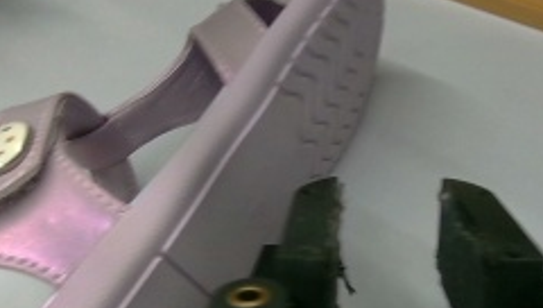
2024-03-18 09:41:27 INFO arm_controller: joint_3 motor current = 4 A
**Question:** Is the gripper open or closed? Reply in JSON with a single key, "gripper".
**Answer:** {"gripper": "open"}

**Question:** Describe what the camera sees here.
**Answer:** A pale purple sandal lies on its side on a light grey surface, with its patterned sole and straps in view. Two dark gripper fingers reach in from the bottom of the picture, and a strip of brown shows in the top right corner.

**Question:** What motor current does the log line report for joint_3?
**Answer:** The log reports a motor current of 4 A for joint_3.

**Question:** What's nearer the camera in this picture, the surface at 166,32 or the sandal at 243,143?
**Answer:** the sandal at 243,143

